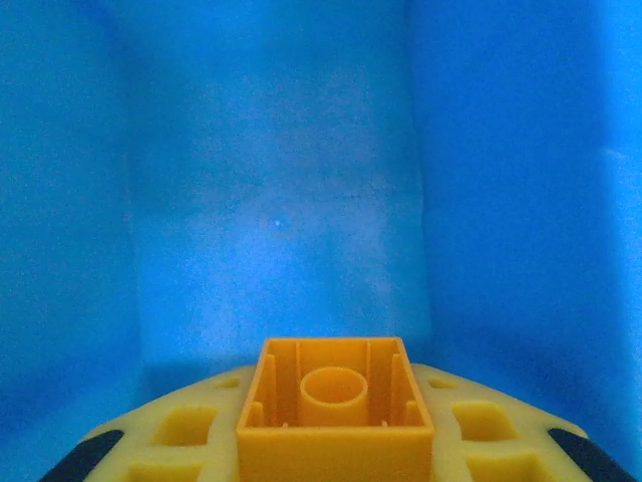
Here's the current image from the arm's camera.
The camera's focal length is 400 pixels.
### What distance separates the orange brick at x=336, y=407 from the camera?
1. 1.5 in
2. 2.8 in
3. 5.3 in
2.

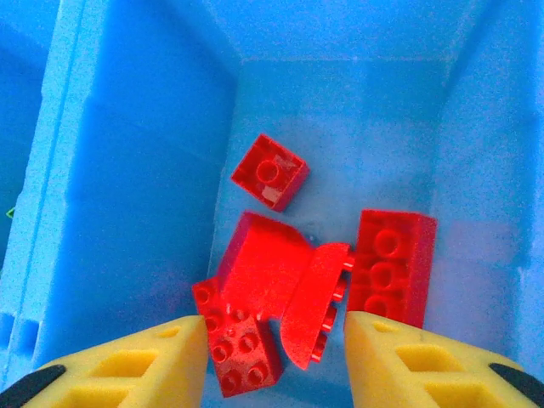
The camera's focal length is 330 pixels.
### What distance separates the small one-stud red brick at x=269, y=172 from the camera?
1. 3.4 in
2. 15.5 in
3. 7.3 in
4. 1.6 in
3.

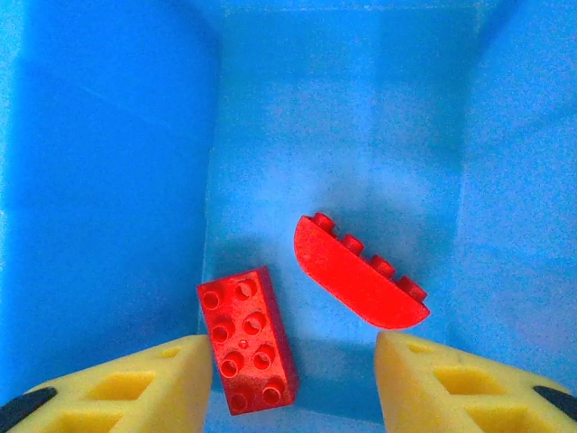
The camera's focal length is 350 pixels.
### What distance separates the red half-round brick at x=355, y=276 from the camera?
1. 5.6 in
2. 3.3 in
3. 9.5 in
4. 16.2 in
1.

